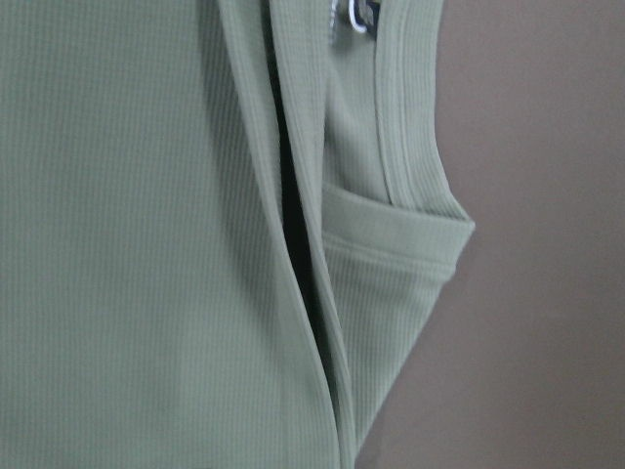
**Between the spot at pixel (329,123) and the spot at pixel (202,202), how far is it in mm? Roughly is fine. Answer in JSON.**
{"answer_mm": 59}

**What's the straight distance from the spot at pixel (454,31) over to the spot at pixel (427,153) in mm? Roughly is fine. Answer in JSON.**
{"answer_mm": 51}

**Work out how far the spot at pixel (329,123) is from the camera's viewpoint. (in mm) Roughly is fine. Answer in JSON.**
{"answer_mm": 180}

